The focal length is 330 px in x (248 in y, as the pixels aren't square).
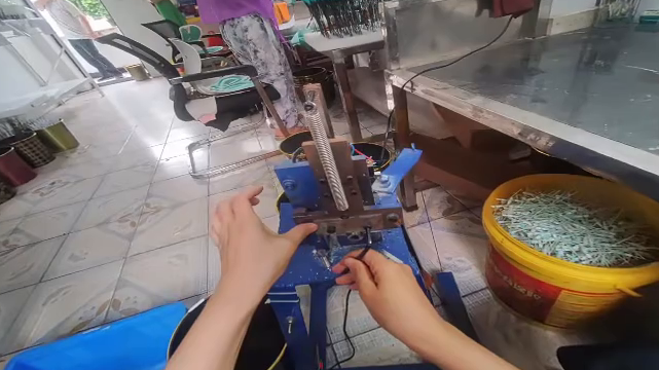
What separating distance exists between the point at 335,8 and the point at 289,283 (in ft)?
4.203

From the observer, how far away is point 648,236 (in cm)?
67.9

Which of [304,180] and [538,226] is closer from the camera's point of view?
[304,180]

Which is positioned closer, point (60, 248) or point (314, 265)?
point (314, 265)

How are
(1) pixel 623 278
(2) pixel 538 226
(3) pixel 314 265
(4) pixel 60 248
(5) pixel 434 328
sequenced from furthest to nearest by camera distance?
(4) pixel 60 248 > (2) pixel 538 226 > (1) pixel 623 278 > (3) pixel 314 265 > (5) pixel 434 328

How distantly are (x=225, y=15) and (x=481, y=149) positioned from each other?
4.424 ft

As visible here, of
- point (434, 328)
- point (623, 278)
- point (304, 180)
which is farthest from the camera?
point (623, 278)

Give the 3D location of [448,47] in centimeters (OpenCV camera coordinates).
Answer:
(30.5, -46.3, 77.4)

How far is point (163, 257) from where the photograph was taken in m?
1.313

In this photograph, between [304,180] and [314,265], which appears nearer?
[304,180]

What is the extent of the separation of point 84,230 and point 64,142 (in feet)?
5.749

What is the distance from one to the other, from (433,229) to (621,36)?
0.911m

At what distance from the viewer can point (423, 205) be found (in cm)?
123.3

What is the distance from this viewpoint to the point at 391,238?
51.9 centimetres

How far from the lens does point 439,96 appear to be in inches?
23.56

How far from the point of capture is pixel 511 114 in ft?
1.553

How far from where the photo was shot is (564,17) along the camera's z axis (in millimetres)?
792

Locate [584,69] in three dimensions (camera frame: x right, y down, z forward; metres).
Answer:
(0.756, -0.452, 0.909)

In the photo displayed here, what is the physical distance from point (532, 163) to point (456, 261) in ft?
1.788

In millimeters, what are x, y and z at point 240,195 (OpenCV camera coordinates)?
(-95, 13, 356)

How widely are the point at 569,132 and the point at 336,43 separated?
0.925 meters

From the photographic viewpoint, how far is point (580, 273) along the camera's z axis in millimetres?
593

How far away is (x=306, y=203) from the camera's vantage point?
39.8cm
